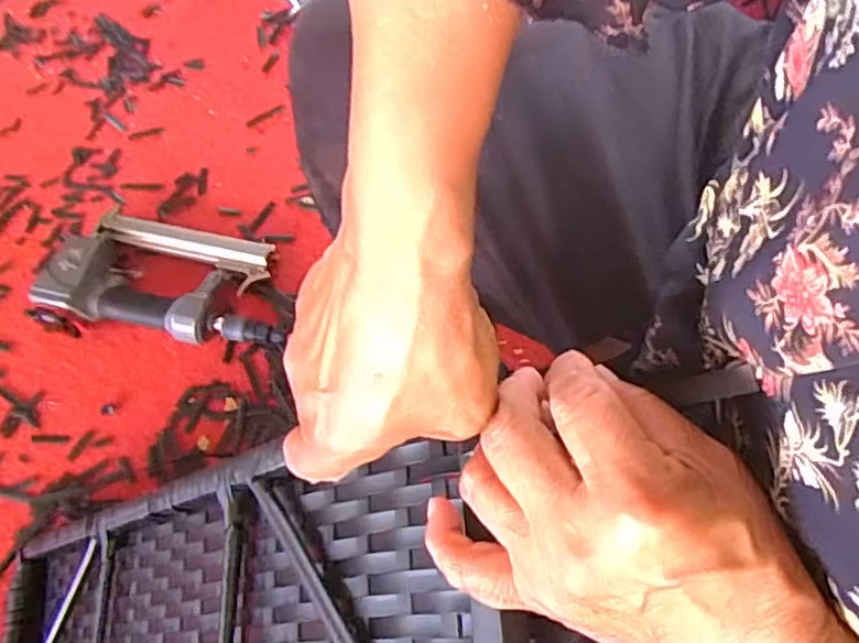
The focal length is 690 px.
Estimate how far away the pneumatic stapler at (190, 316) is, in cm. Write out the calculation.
Edges: (28, 297), (283, 334)
Physical span ≈ 29.8 cm
Span in the image = √((283 - 28)² + (334 - 297)²) = 258 px
Distance = focal length × physical span / span in the image = 690 × 29.8 / 258 = 79.7 cm
